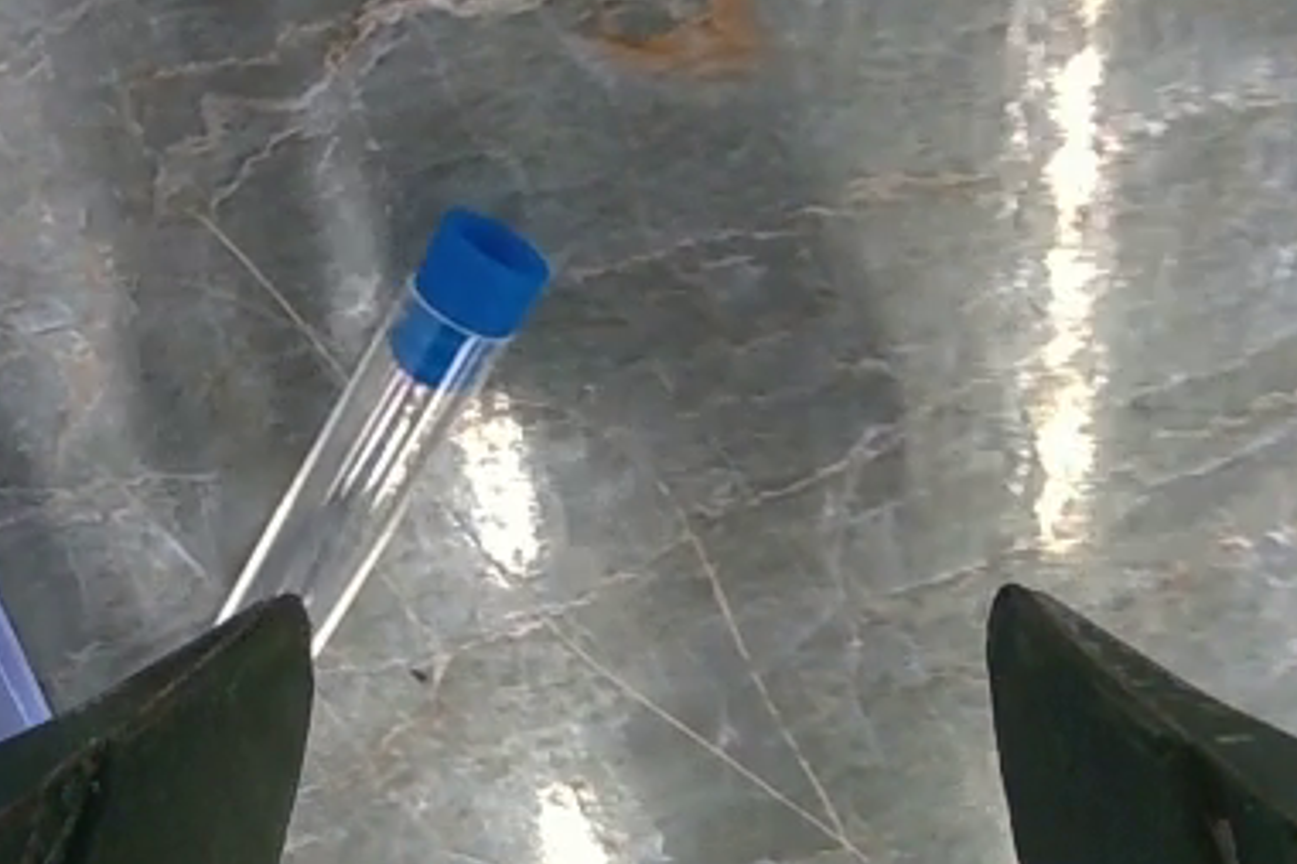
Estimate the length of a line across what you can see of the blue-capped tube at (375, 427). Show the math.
Real span ≈ 1.2 cm
Edges: (338, 405), (426, 457)
Span in pixels = √((426 - 338)² + (457 - 405)²) = 102 px
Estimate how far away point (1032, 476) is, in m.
0.17
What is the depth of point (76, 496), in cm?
16.2
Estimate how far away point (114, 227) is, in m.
0.15
